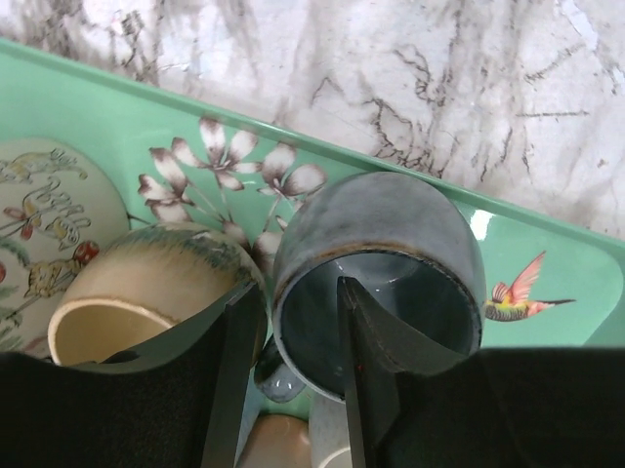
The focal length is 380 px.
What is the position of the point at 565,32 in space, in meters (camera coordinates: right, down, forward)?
(0.111, -0.092, 0.168)

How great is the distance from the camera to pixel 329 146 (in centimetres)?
19.0

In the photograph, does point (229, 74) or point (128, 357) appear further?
point (229, 74)

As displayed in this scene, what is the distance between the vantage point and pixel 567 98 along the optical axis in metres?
0.179

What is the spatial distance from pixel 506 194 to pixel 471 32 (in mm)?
83

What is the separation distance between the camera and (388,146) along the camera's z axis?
0.203 meters

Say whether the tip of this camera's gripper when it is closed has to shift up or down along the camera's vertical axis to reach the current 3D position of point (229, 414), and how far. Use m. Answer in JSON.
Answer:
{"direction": "down", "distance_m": 0.027}

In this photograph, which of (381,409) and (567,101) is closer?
(381,409)

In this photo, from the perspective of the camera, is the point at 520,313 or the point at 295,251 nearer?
the point at 295,251

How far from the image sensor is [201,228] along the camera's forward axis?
205mm

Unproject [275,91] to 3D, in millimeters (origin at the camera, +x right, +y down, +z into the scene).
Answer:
(-21, -77, 199)

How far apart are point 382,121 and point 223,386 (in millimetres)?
154

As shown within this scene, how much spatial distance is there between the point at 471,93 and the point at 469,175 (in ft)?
0.136

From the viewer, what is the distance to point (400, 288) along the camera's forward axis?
0.674 feet

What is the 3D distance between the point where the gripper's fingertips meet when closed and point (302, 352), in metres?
0.034

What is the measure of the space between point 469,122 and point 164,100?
0.519ft

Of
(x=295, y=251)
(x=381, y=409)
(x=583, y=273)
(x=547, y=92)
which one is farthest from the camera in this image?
(x=583, y=273)

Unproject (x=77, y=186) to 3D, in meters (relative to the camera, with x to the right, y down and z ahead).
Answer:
(-0.133, -0.029, 0.212)

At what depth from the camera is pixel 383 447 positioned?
0.068 m

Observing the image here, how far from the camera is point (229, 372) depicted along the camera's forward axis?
99 mm

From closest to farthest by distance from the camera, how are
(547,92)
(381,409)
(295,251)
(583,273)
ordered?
(381,409) → (295,251) → (547,92) → (583,273)

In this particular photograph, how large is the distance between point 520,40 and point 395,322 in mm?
153

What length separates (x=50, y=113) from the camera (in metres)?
0.222

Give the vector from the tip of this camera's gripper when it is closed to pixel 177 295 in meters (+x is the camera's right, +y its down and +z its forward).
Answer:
(-0.052, 0.006, 0.015)

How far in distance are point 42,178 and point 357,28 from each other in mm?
177

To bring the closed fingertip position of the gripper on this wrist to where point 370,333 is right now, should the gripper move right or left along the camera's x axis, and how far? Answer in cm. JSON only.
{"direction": "right", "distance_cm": 2.0}

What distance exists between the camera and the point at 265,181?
0.219 metres
